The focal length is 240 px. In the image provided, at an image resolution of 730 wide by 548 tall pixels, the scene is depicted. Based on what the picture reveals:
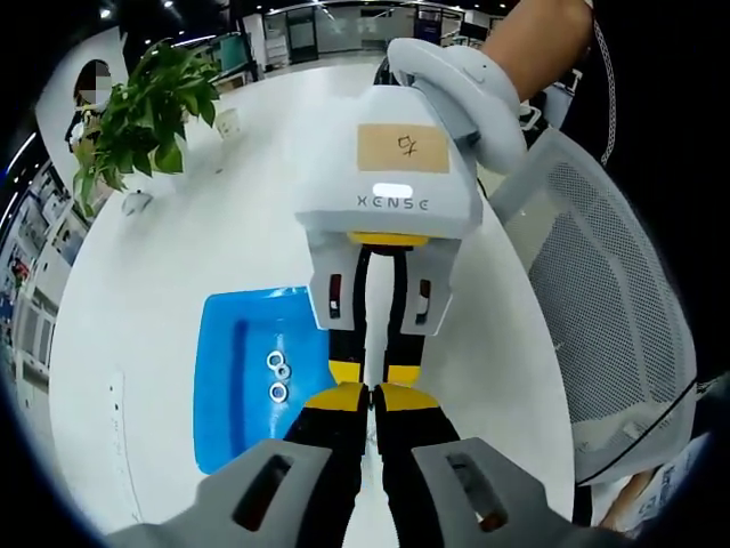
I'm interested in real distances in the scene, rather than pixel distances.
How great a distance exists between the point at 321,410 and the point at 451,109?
0.115 m

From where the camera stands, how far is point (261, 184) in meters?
0.365

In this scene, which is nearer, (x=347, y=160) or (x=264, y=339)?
(x=347, y=160)

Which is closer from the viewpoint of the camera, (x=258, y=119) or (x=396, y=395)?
(x=396, y=395)

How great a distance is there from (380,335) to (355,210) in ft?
0.605

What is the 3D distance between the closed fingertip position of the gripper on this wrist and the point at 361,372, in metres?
0.033

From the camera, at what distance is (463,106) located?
0.057 meters

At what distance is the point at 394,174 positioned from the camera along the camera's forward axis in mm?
59

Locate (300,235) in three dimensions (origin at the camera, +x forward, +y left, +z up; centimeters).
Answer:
(29.8, 8.9, 5.0)

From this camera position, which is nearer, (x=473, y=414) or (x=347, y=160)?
(x=347, y=160)

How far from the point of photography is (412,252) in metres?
0.130

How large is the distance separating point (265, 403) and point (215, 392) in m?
0.050

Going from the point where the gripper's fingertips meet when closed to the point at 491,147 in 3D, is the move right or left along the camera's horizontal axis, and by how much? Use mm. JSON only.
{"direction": "right", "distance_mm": 35}

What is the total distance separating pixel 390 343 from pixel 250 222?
28.2cm

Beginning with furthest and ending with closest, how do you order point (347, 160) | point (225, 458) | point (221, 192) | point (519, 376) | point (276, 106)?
point (276, 106) → point (221, 192) → point (519, 376) → point (225, 458) → point (347, 160)

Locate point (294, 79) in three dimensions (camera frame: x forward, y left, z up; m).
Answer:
(0.882, 0.380, 0.994)

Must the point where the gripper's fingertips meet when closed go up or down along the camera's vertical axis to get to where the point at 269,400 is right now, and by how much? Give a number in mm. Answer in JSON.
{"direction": "down", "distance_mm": 59}

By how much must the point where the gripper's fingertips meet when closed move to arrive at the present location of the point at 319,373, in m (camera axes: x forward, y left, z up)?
(0.092, 0.050, -0.033)

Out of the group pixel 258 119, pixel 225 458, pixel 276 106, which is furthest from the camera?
pixel 276 106

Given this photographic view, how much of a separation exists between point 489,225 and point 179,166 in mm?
532

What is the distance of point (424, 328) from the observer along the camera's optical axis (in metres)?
0.140

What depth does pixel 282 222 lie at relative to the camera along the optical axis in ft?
1.026

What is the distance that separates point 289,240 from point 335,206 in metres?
0.253

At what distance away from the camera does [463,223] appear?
0.206ft

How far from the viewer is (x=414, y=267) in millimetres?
132

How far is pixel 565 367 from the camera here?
9.53 inches

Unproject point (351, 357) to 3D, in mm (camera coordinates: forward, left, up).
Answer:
(145, 11, -52)
